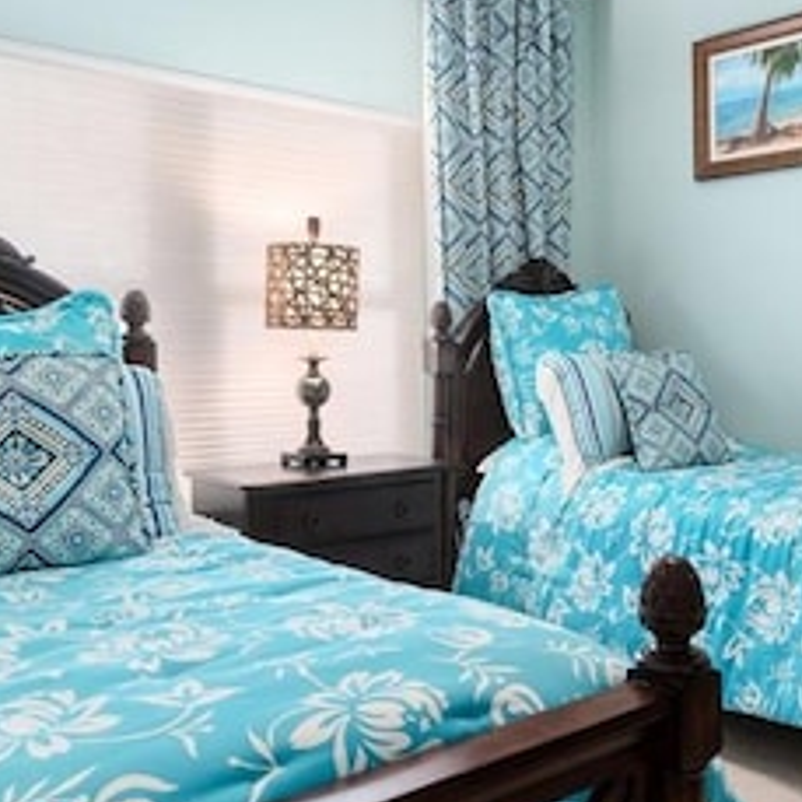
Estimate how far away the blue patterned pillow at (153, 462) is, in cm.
229.3
